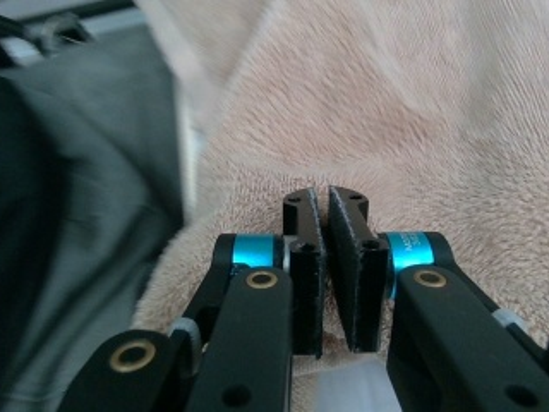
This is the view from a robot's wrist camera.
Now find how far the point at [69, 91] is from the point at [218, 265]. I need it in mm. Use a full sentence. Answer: The vector from the point at [218, 265] to the point at [69, 91] has a length of 326 mm.
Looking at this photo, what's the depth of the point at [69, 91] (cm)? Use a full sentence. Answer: Relative to the camera, the point at [69, 91] sits at a depth of 33.7 cm.
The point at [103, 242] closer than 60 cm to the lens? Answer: Yes.
